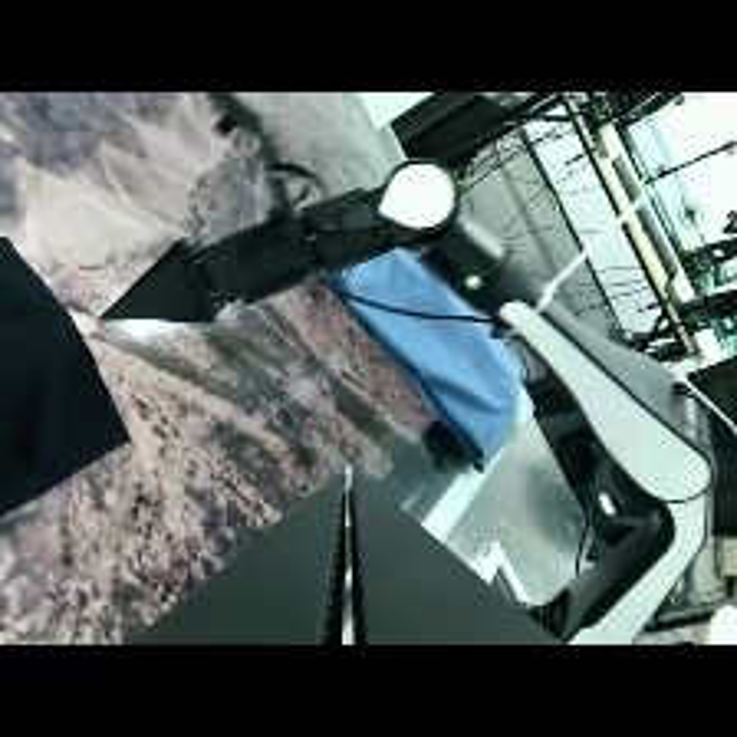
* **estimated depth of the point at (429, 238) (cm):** 60.7
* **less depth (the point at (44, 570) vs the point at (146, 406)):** point at (44, 570)
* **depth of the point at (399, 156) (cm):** 122.7
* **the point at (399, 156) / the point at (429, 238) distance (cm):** 66.5
